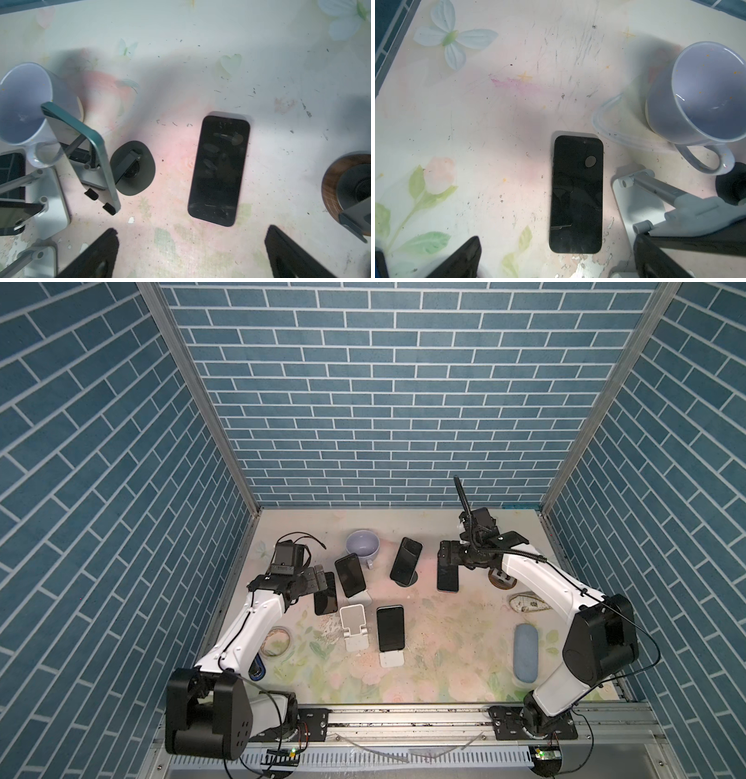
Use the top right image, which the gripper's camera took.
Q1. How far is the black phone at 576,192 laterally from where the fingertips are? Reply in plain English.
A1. Something like 31 mm right.

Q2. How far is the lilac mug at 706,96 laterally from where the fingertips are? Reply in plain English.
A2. Something like 225 mm right.

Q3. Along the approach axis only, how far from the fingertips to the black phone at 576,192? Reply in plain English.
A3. Close to 111 mm.

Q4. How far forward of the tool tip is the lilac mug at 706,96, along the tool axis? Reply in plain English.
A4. 177 mm forward.

